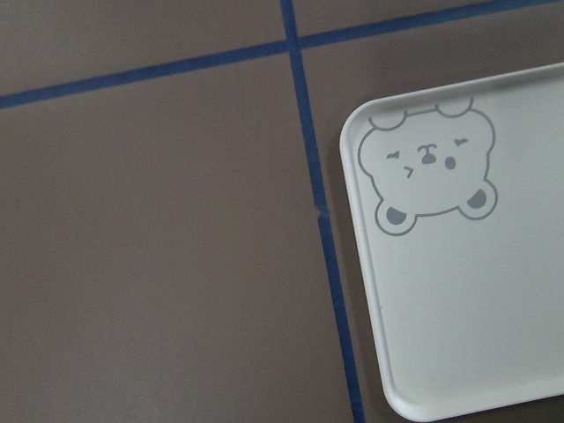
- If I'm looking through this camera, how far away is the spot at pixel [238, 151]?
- Roughly 338 millimetres
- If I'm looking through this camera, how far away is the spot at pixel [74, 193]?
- Roughly 340 millimetres
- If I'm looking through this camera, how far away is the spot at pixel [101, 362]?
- Roughly 349 millimetres
